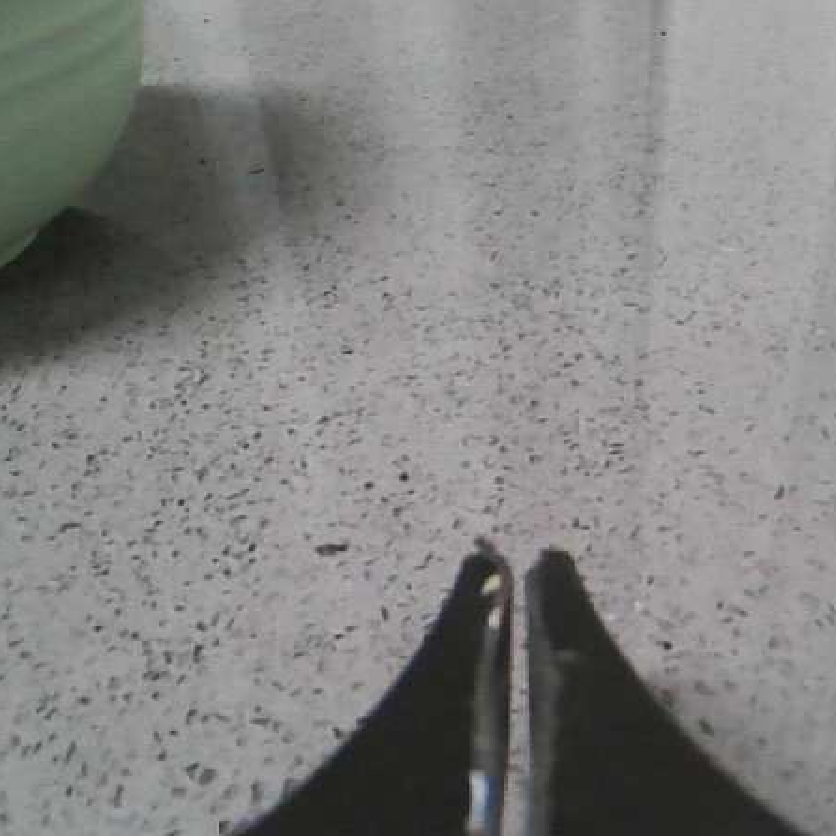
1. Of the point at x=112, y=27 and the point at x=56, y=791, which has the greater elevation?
The point at x=112, y=27
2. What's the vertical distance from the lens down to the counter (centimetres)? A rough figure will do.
13 cm
